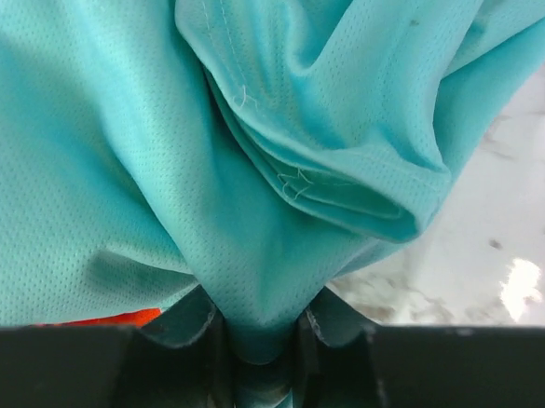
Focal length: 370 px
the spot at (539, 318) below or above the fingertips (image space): below
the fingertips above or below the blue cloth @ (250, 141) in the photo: below
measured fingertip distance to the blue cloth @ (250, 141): 2.2 in
